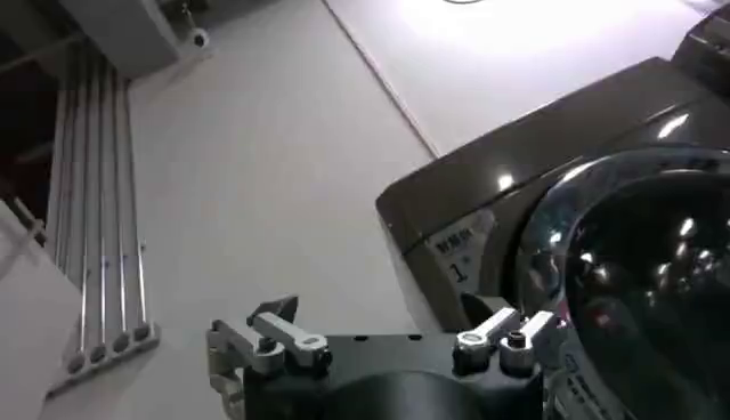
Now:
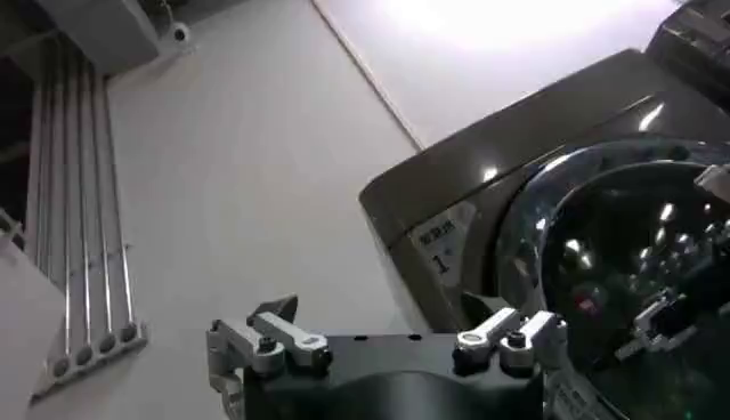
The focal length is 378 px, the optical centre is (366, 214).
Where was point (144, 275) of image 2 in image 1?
[158, 276]
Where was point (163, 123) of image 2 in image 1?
[181, 127]
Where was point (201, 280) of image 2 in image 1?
[214, 282]
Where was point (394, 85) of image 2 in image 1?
[409, 91]
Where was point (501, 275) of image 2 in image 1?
[521, 285]
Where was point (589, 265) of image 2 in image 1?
[606, 279]
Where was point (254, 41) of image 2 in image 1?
[272, 47]
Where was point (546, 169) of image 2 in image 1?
[567, 178]
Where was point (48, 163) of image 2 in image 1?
[69, 164]
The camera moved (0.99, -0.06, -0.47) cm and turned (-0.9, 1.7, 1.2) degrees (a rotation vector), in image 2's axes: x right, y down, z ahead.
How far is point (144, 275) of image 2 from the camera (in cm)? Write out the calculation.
In image 1: (158, 276)
Lens distortion: small
Corrected for the turn = (158, 276) rotated by (0.9, -1.7, -1.2) degrees = (145, 275)
Parallax in x = 145 - 144 = 1 px, too small to triangulate
Depth: about 171.7 cm
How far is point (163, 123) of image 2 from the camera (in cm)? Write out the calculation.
In image 1: (181, 127)
Lens distortion: small
Corrected for the turn = (181, 127) rotated by (0.9, -1.7, -1.2) degrees = (164, 123)
Parallax in x = 164 - 163 = 1 px, too small to triangulate
Depth: about 224.6 cm
